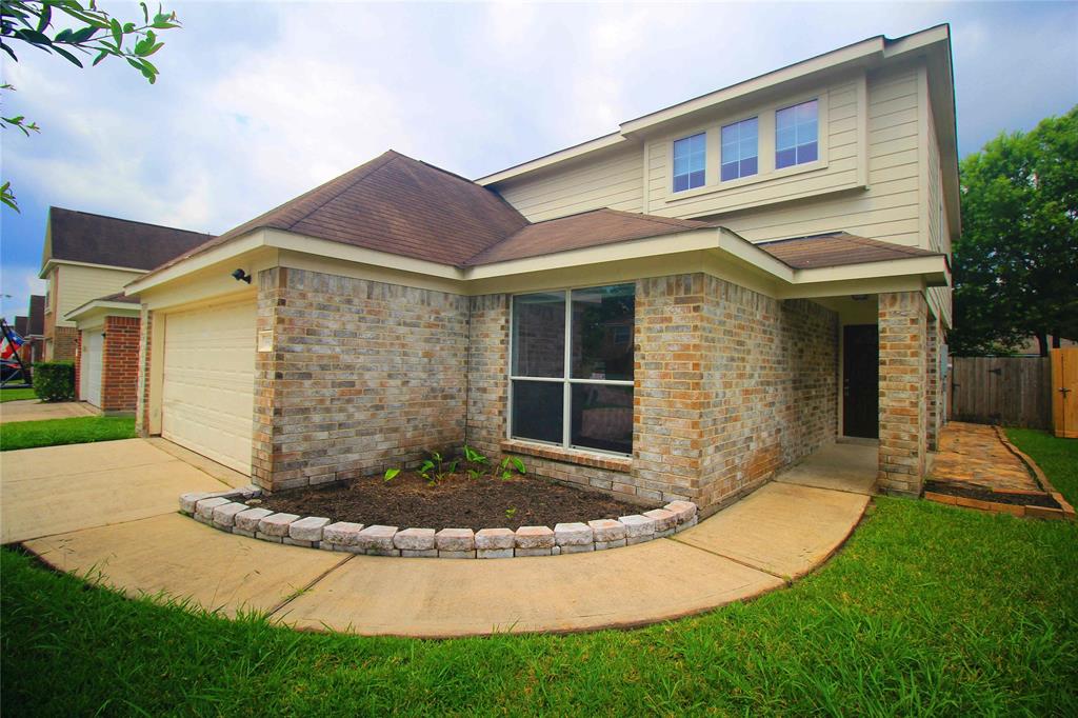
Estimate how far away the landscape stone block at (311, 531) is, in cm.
409.0
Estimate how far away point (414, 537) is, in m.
3.91
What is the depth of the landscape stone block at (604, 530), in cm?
418.0
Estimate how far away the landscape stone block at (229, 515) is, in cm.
441.0
